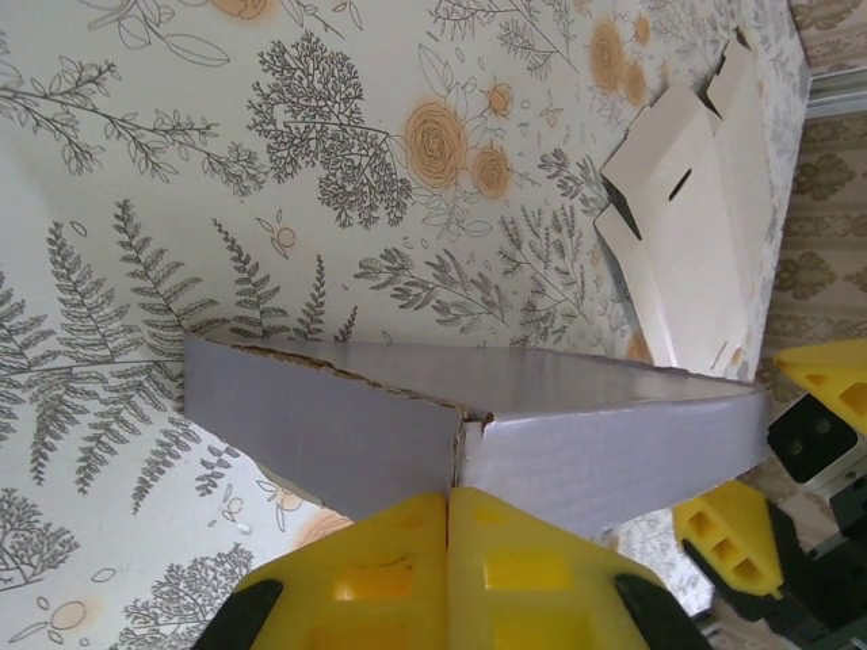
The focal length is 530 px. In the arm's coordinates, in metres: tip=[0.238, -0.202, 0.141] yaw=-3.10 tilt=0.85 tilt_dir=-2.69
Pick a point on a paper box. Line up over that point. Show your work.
Paper box: at (591, 443)
Spot straight below the gripper: (340, 468)
Gap right in the image ≈ 0.042 m
Gap up in the image ≈ 0.003 m
Image right, in the arm's axes = (cos(yaw), sin(yaw)) = (cos(-3.10), sin(-3.10)) = (-0.999, -0.042)
Image up, in the arm's axes = (-sin(yaw), cos(yaw)) = (0.042, -0.999)
Move = gap right × image right + gap up × image up = 0.042 × (-0.999, -0.042) + 0.003 × (0.042, -0.999) = (-0.042, -0.005) m
Goal = tip + move = (0.238, -0.202) + (-0.042, -0.005) = (0.196, -0.207) m
Distance to move = √((-0.042)² + (-0.005)²) = 0.042 m
Already lined up (within 0.02 m)? 0.042 ≥ 0.02, so no
